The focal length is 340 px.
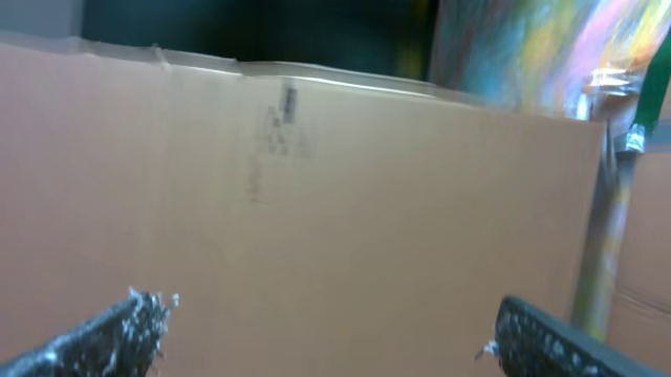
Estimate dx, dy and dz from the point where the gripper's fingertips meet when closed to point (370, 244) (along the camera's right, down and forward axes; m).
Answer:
(0.072, 0.073, 0.549)

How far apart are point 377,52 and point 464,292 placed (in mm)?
2250

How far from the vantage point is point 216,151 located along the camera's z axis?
647 millimetres

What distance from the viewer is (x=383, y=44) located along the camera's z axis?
2540 millimetres

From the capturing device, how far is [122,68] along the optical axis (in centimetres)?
64.7

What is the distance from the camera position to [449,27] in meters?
2.200

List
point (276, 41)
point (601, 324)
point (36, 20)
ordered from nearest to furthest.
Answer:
point (601, 324), point (36, 20), point (276, 41)

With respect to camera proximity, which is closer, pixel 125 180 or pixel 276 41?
pixel 125 180

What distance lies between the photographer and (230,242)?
648mm

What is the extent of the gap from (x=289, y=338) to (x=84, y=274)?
41.5cm

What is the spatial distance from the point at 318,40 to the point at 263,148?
2.082 m

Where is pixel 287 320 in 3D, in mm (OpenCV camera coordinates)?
(-85, 256, 649)

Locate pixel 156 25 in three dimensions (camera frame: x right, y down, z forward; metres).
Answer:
(-1.053, -0.970, 2.021)

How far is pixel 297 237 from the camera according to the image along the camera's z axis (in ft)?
2.123

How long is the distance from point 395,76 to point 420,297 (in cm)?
222.1

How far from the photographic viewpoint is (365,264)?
25.37 inches

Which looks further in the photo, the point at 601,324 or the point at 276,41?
the point at 276,41

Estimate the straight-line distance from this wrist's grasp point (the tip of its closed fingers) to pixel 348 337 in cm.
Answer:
60.8

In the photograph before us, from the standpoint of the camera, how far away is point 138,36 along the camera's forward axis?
2003mm

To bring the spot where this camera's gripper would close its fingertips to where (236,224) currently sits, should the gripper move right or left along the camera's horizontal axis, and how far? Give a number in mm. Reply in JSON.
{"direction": "left", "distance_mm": 183}

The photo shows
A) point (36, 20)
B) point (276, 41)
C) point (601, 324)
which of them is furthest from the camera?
point (276, 41)

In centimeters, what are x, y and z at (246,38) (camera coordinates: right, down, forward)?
(-57.4, -100.1, 227.2)

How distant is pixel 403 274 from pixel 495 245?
182mm

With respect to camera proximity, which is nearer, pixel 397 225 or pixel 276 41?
pixel 397 225

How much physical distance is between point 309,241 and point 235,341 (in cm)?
24.2

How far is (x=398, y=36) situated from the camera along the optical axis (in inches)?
100.55

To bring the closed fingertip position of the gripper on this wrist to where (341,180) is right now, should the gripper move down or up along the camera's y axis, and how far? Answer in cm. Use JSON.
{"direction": "up", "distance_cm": 4.7}
